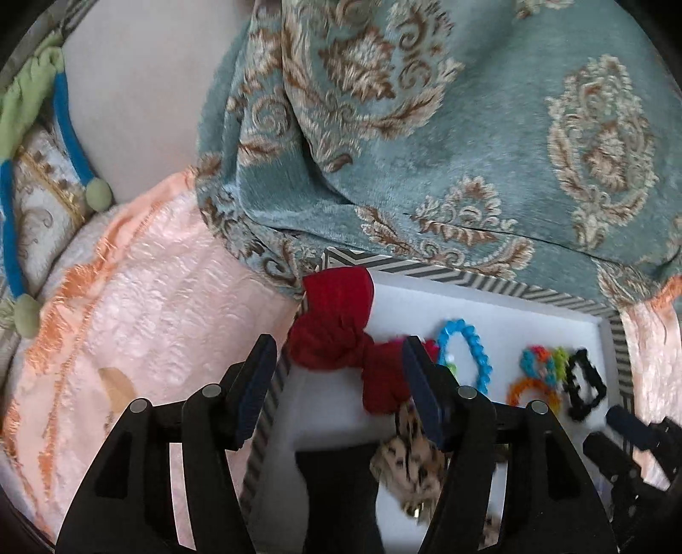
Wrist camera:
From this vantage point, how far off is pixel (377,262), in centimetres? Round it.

About 20 cm from the camera.

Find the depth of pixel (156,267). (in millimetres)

234 mm from the camera.

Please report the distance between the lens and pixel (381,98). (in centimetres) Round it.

I'd say 20 cm.

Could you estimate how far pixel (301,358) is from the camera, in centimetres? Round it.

Approximately 15 cm.

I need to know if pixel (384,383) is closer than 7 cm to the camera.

No

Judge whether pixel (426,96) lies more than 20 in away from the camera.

No

